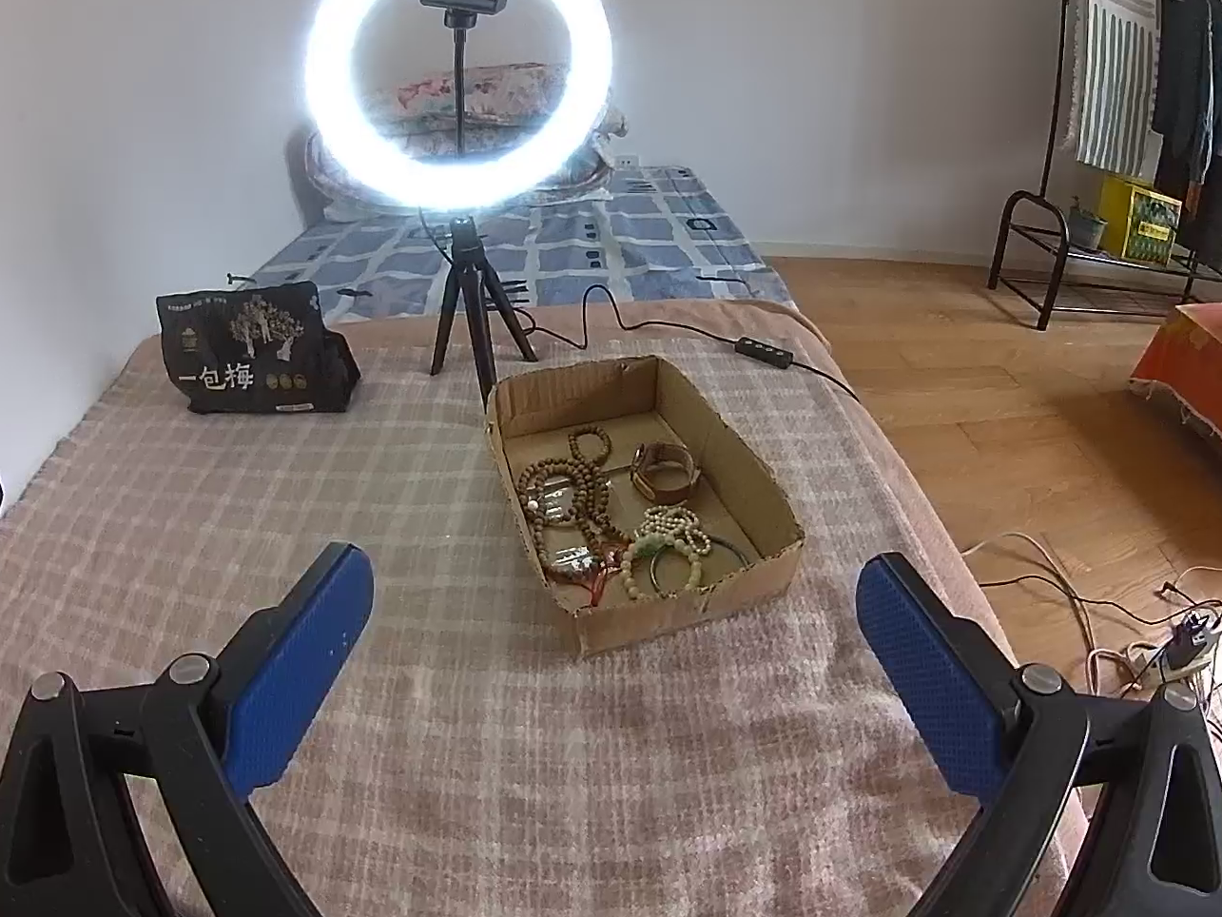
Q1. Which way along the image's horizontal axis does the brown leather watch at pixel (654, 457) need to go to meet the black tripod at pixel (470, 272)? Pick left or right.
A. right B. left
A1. B. left

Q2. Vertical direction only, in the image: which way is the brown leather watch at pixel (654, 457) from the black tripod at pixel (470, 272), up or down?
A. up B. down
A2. B. down

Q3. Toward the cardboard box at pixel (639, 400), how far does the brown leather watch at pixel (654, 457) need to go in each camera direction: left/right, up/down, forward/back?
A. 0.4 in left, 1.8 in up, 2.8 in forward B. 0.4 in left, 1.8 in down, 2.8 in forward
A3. A. 0.4 in left, 1.8 in up, 2.8 in forward

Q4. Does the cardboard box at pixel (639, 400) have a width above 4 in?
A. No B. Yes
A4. B. Yes

